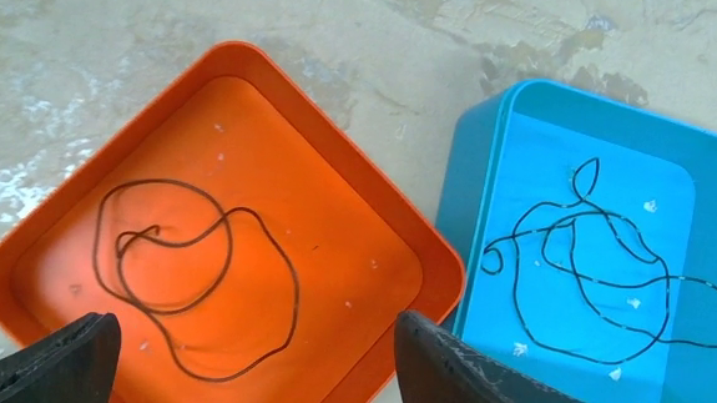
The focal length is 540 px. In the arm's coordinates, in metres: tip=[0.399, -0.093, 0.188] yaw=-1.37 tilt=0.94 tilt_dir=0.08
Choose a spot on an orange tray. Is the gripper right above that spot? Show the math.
Orange tray: at (232, 134)
Where the gripper would land: (219, 303)
Error right in the picture: about 0.006 m
Error up in the picture: about 0.101 m
Picture right, in the arm's axes = (cos(yaw), sin(yaw)) = (cos(-1.37), sin(-1.37)) = (0.199, -0.980)
Picture up, in the arm's axes = (-sin(yaw), cos(yaw)) = (0.980, 0.199)
Move = error right * picture right + error up * picture up = 0.006 * (0.199, -0.980) + 0.101 * (0.980, 0.199) = (0.100, 0.014) m
New position = tip + move = (0.399, -0.093) + (0.100, 0.014) = (0.499, -0.079) m
Distance to move = sqrt(0.100^2 + 0.014^2) = 0.101 m
Lined up (within 0.02 m)? 0.101 >= 0.02, so no
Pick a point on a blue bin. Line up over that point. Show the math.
Blue bin: at (548, 140)
Where the gripper would land: (219, 303)
Error right in the picture: about 0.216 m
Error up in the picture: about 0.107 m
Picture right, in the arm's axes = (cos(yaw), sin(yaw)) = (cos(-1.37), sin(-1.37)) = (0.199, -0.980)
Picture up, in the arm's axes = (-sin(yaw), cos(yaw)) = (0.980, 0.199)
Move = error right * picture right + error up * picture up = 0.216 * (0.199, -0.980) + 0.107 * (0.980, 0.199) = (0.148, -0.190) m
New position = tip + move = (0.399, -0.093) + (0.148, -0.190) = (0.547, -0.283) m
Distance to move = sqrt(0.148^2 + (-0.190)^2) = 0.241 m
Lined up before the move (within 0.02 m)? 0.241 >= 0.02, so no
